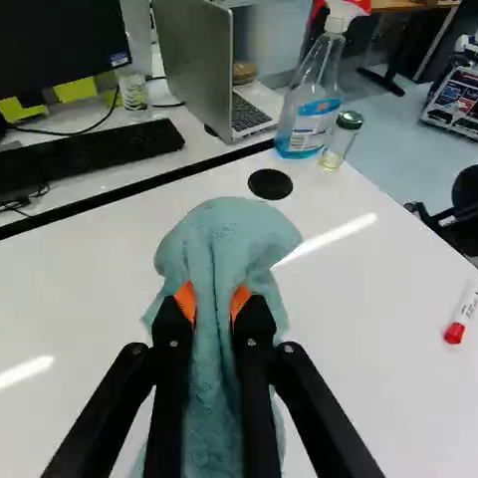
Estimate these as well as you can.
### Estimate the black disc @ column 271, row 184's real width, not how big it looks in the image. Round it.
Around 9 cm across.

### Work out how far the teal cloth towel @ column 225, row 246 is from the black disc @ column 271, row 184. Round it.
Approximately 38 cm.

